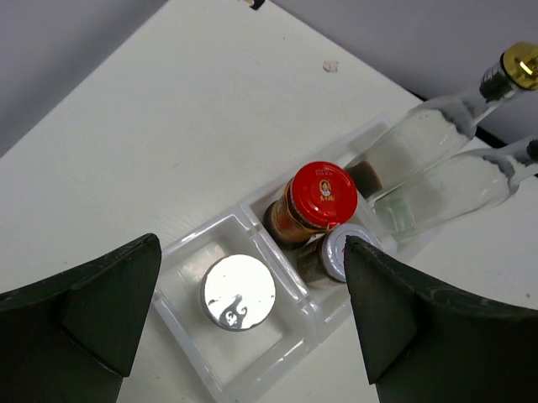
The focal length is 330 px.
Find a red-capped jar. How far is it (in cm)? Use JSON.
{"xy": [318, 201], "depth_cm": 30.2}
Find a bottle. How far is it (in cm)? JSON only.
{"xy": [440, 126], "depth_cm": 29.1}
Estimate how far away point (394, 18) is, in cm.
50.5
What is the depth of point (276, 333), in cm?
38.9
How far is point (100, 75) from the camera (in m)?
0.441
